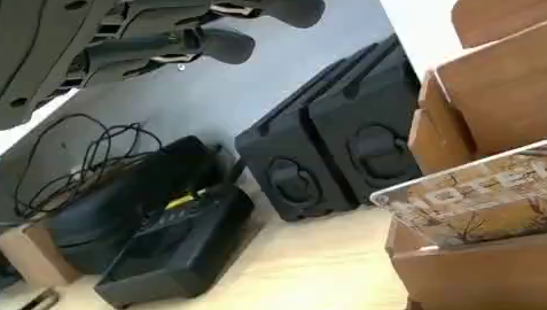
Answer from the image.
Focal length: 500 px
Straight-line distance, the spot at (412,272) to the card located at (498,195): 5.3 centimetres.
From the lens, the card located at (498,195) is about 12.7 centimetres away.
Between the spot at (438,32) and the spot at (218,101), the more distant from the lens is the spot at (218,101).
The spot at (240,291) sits 41.8 centimetres from the camera.
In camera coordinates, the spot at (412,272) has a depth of 16.9 centimetres.
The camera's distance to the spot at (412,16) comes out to 32.2 centimetres.
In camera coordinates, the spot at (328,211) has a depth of 45.1 centimetres.
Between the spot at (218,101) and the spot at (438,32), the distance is 40.1 centimetres.
